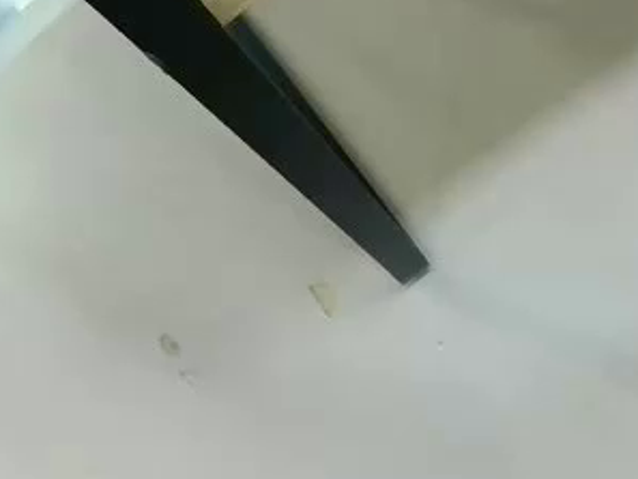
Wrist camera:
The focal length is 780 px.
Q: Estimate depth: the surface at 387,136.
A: About 28.0 cm.
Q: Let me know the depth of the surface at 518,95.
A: About 26.8 cm.
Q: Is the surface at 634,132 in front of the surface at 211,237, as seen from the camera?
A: Yes.
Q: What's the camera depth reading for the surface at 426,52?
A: About 28.5 cm.
